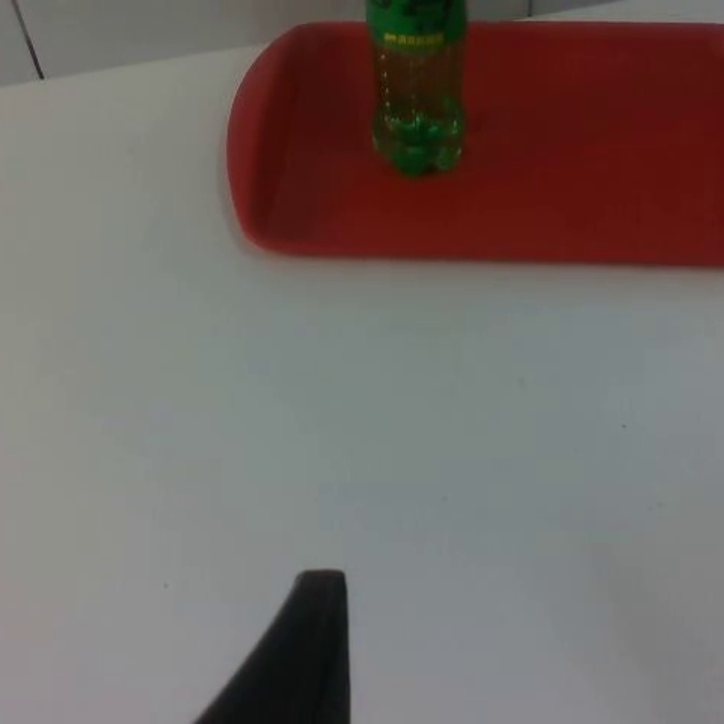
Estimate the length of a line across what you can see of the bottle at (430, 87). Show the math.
Real size ~ 5.2 cm
Opposite edges: (377, 87), (460, 87)
Size in pixels = 460 - 377 = 83 px
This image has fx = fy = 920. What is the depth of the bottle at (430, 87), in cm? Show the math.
Distance from the camera = focal length * real size / size in pixels = 920 * 5.2 / 83 = 57.6 cm
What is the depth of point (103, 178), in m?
0.636
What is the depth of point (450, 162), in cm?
61.8
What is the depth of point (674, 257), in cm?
55.7
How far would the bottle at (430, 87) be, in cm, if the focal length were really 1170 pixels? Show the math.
Distance from the camera = focal length * real size / size in pixels = 1170 * 5.2 / 83 = 73.3 cm
